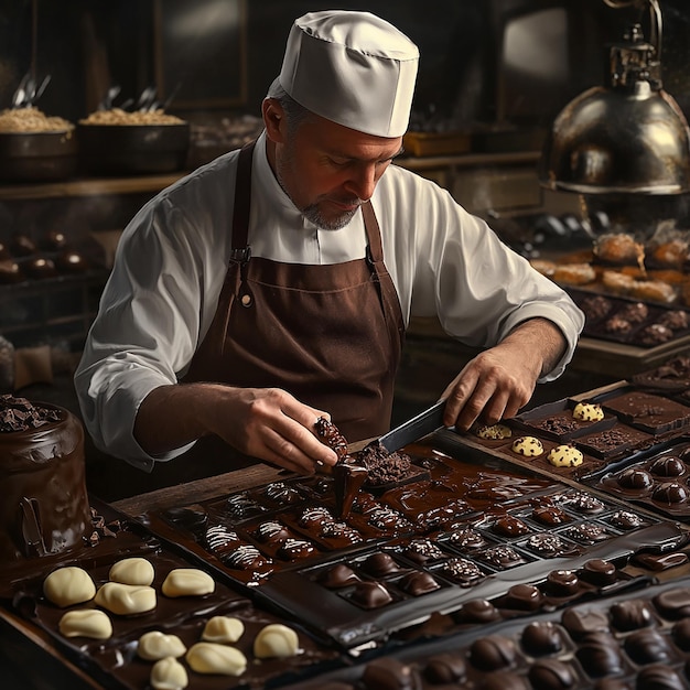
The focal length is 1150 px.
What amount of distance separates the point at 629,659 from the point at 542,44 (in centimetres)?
534

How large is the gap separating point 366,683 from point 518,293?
1.84 meters

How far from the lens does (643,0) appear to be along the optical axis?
11.8 ft

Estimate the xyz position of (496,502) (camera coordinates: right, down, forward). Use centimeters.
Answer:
(33, 34, 251)

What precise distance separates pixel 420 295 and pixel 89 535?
4.99 ft

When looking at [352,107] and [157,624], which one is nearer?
[157,624]

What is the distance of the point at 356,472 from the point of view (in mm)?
2371

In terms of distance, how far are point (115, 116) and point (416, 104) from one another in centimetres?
189

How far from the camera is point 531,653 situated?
73.2 inches

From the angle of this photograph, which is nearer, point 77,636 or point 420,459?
point 77,636

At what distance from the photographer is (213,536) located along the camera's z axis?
227 cm

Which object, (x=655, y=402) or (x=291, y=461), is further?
(x=655, y=402)

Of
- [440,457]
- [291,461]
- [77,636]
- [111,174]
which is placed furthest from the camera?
[111,174]

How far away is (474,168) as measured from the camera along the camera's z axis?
20.3 feet

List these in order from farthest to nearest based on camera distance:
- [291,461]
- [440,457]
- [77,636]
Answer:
[440,457], [291,461], [77,636]

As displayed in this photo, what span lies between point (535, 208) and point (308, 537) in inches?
185

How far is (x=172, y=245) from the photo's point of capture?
2994 mm

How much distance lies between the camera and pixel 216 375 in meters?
3.08

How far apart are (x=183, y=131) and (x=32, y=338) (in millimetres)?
1070

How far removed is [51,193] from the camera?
4637mm

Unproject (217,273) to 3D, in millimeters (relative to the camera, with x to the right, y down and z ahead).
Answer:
(-336, -187, 3029)

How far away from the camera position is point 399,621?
1.95 m

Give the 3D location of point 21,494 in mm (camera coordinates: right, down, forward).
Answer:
(-597, 276, 2121)
